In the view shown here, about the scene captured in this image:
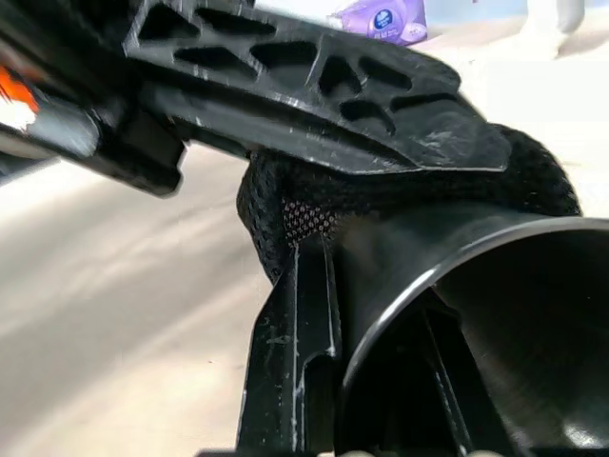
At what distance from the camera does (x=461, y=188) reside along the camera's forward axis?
0.223 ft

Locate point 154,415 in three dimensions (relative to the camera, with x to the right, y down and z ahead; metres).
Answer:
(-0.049, 0.063, 0.124)

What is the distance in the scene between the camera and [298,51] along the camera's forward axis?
0.072m

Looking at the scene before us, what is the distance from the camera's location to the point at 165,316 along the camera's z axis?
0.174 meters

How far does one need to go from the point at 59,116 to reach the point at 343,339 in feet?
0.223

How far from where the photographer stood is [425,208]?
0.068 meters

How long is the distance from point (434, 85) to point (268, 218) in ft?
0.149

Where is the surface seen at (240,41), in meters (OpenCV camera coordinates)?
(-0.011, -0.035, 0.069)

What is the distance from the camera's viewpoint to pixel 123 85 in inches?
2.76

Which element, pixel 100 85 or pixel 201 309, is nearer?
pixel 100 85

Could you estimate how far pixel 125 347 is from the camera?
0.160 meters

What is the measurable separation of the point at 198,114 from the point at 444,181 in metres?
0.047

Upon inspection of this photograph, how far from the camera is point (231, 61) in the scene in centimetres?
7.0

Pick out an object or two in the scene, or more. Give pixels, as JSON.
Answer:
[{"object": "metal cup", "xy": [514, 314]}]

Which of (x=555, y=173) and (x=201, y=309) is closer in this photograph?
(x=555, y=173)

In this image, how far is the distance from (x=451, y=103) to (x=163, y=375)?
0.433 feet

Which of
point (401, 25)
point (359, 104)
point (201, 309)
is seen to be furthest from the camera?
point (401, 25)

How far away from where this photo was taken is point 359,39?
0.234 feet
